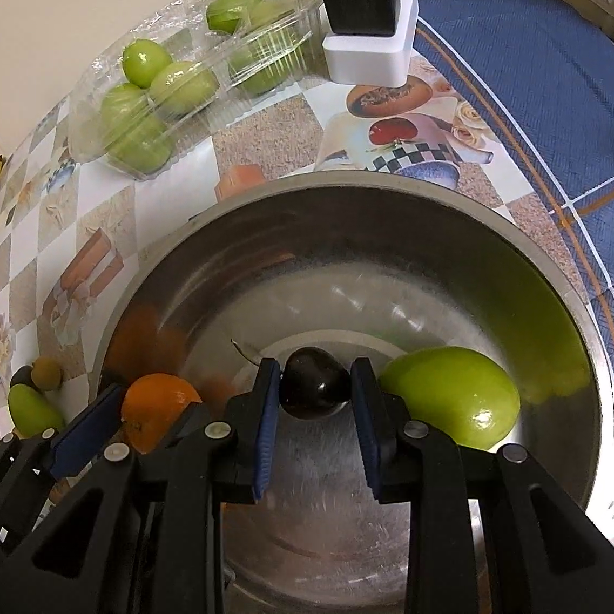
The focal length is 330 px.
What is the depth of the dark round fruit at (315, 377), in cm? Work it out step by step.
True span ~ 2.7 cm
Opposite edges: (315, 347), (315, 418)
Apparent span = 418 - 347 = 71 px
Depth = focal length * true span / apparent span = 330 * 2.7 / 71 = 12.5 cm
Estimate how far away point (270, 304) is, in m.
0.157
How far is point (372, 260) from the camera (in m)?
0.146
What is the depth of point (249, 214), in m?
0.140
